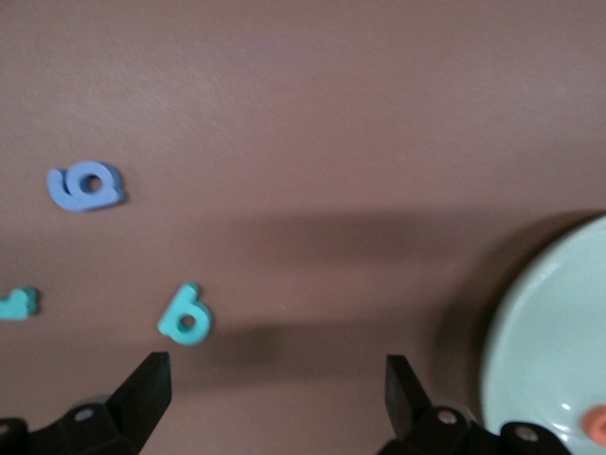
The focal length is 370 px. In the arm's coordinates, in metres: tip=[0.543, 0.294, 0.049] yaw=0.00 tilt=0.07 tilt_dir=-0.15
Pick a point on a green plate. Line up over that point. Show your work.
Green plate: pixel (543, 370)
Going straight down, the gripper lands at: (279, 318)
Error right in the picture ≈ 0.164 m
Error up in the picture ≈ -0.039 m
Picture right, in the arm's axes = (cos(yaw), sin(yaw)) = (cos(0.00), sin(0.00)) = (1.000, 0.000)
Picture up, in the arm's axes = (-sin(yaw), cos(yaw)) = (0.000, 1.000)
Move = error right · picture right + error up · picture up = 0.164 · (1.000, 0.000) + (-0.039) · (0.000, 1.000) = (0.164, -0.039) m
New position = tip + move = (0.543, 0.294) + (0.164, -0.039) = (0.707, 0.255) m
Length of the move = √(0.164² + (-0.039)²) = 0.169 m
Lined up before moving (within 0.02 m)? 0.169 ≥ 0.02, so no
